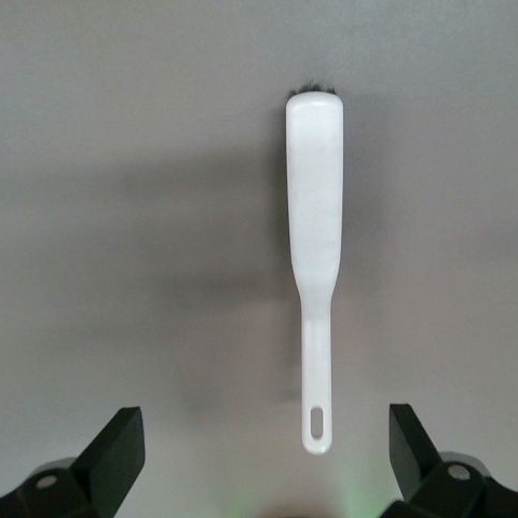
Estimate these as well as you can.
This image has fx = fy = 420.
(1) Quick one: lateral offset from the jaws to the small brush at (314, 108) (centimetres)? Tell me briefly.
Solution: About 2.5 cm right.
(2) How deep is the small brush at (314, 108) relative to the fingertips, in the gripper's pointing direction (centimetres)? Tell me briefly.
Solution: 12.4 cm from the fingertips.
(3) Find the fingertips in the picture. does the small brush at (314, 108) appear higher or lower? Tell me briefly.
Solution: The small brush at (314, 108) is higher in the picture.
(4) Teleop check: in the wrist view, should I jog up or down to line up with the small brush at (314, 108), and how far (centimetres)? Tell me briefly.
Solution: You need 14.5 cm up.
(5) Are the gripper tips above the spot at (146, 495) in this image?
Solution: Yes.
